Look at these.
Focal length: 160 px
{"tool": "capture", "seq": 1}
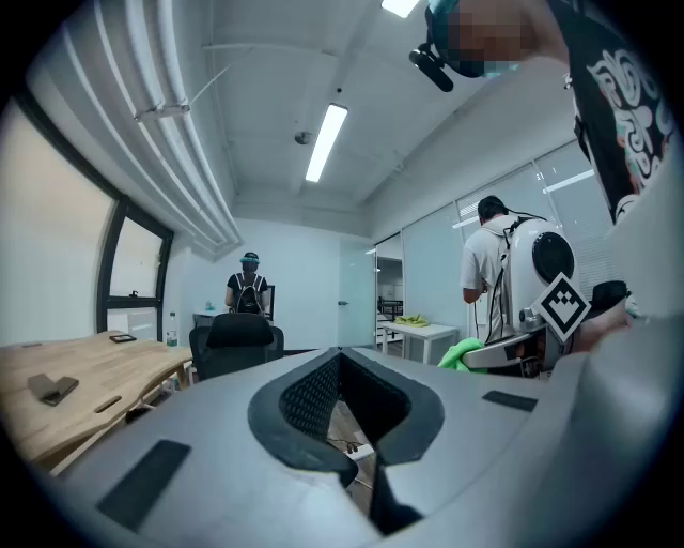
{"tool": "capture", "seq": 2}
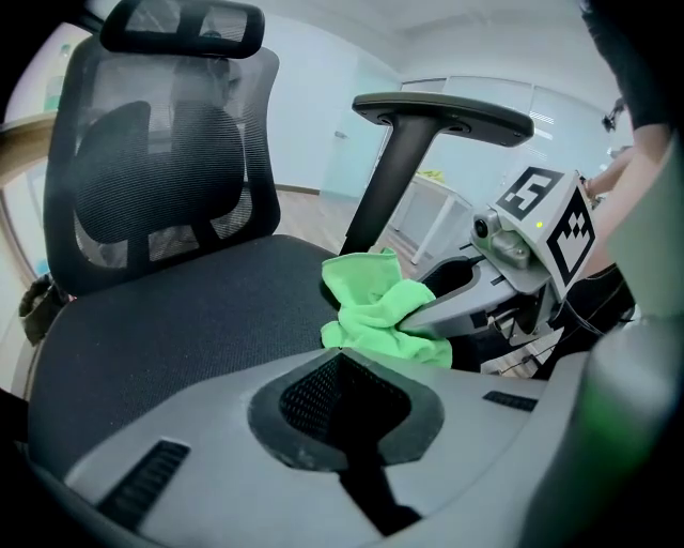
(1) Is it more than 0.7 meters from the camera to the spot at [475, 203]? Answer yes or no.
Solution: yes
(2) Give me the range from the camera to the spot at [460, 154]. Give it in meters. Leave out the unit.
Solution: 1.66
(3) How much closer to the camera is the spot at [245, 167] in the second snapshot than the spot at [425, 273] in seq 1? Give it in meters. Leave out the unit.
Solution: 2.07
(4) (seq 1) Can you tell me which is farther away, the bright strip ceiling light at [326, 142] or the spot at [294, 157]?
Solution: spot at [294, 157]
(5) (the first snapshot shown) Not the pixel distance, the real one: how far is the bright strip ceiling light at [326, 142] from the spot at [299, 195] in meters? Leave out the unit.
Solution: 1.83
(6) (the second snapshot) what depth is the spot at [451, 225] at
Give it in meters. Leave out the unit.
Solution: 1.85
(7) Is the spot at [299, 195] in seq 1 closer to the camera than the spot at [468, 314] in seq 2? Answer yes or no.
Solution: no
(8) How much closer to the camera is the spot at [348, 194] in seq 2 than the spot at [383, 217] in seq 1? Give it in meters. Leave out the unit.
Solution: 0.65
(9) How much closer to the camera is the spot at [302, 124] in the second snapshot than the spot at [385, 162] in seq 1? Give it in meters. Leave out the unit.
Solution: 0.77
